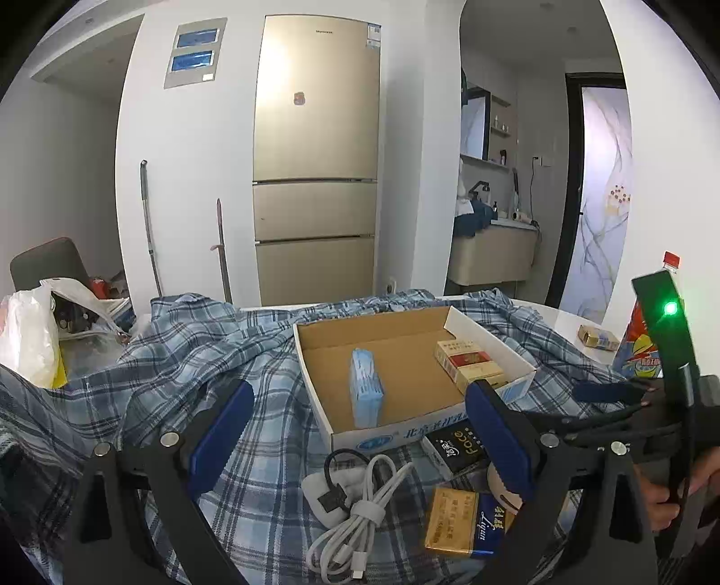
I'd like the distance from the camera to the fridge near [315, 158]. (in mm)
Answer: 998 millimetres
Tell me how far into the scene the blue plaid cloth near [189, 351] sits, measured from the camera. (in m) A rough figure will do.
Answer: 0.31 metres
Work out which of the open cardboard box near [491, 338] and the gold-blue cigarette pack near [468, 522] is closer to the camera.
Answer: the gold-blue cigarette pack
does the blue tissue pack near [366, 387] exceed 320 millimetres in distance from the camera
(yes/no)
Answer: no
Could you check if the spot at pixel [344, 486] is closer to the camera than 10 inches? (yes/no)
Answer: yes
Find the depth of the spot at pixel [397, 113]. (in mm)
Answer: 1337 millimetres
